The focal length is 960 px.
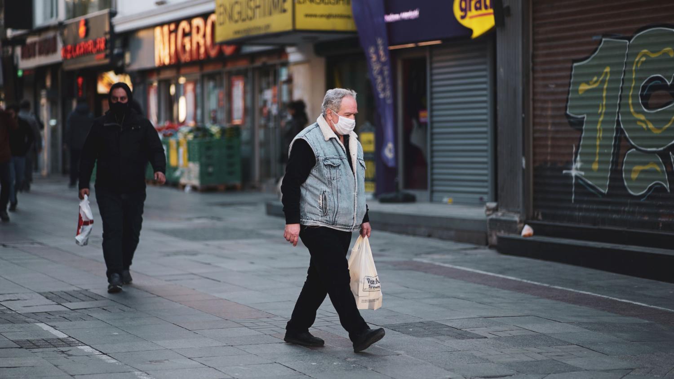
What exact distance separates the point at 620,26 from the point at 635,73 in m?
0.58

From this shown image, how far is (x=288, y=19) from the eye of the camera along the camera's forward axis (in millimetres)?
16797

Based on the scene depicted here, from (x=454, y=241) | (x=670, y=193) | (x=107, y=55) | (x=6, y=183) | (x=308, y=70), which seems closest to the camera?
(x=670, y=193)

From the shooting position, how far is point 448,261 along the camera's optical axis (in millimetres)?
11055

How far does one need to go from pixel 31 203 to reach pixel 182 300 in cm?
1155

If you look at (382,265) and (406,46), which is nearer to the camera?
(382,265)

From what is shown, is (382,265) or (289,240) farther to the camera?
(382,265)

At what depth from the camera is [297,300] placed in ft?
21.4

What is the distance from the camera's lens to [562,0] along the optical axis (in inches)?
445

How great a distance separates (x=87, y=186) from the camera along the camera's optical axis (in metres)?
8.98

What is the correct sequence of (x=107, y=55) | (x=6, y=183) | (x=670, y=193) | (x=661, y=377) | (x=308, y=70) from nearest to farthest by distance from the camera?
(x=661, y=377) < (x=670, y=193) < (x=6, y=183) < (x=308, y=70) < (x=107, y=55)

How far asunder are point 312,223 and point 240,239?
6.88 metres

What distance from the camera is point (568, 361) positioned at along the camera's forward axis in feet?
19.6

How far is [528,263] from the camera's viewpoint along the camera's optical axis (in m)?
11.0

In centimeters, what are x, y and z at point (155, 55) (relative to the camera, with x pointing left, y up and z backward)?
(491, 363, -2605)

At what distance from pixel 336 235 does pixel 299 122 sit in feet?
35.1

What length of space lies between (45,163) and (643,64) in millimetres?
27869

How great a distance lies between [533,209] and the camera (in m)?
11.8

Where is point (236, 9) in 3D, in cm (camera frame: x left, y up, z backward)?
(197, 351, -1873)

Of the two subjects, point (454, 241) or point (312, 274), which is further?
point (454, 241)

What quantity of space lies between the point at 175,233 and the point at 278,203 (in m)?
3.06

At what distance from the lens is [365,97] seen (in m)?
17.6

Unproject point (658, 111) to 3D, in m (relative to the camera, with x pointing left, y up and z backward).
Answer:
(-3.36, 0.81, -10.04)
